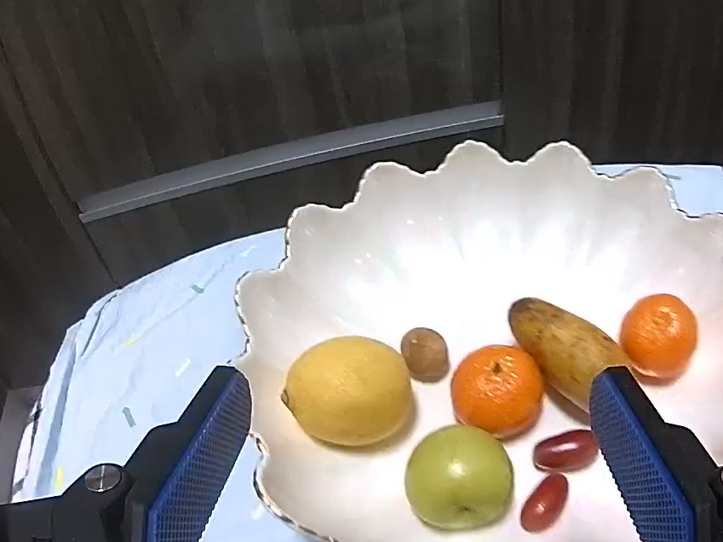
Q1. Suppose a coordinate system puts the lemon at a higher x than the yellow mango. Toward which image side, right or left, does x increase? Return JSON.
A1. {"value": "left"}

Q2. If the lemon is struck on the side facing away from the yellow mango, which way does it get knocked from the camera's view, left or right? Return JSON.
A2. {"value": "right"}

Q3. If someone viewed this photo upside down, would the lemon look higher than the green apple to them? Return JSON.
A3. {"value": "no"}

